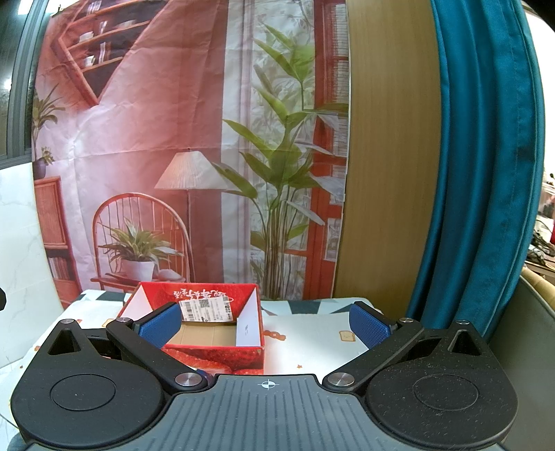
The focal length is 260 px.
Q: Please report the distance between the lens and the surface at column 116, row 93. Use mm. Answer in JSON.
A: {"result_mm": 662}
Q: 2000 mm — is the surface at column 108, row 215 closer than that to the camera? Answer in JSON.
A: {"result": true}
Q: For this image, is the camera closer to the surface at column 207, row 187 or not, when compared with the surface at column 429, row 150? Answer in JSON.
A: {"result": false}
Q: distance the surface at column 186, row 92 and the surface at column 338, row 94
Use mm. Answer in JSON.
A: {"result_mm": 472}
